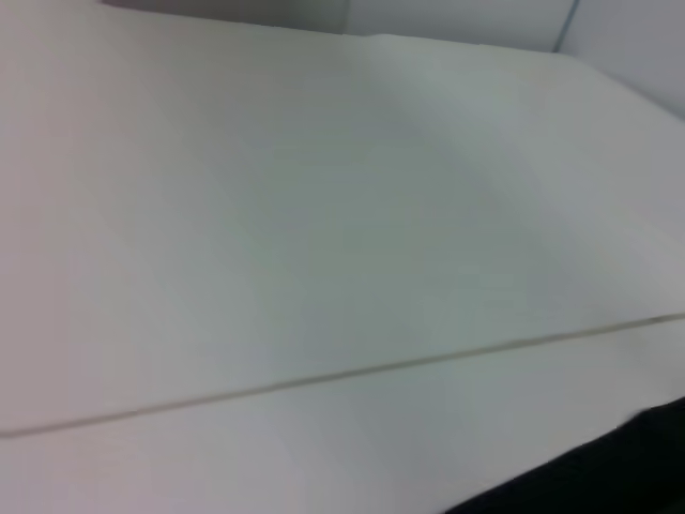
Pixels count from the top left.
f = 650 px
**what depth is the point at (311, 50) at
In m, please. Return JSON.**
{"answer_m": 0.777}

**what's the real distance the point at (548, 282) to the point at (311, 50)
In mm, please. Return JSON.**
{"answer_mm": 434}

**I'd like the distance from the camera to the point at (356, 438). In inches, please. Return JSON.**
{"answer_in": 12.9}

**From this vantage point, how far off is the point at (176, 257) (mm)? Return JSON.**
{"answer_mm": 406}

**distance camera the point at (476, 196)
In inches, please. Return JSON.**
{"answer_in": 22.7}

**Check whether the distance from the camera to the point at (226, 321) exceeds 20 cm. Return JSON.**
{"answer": true}

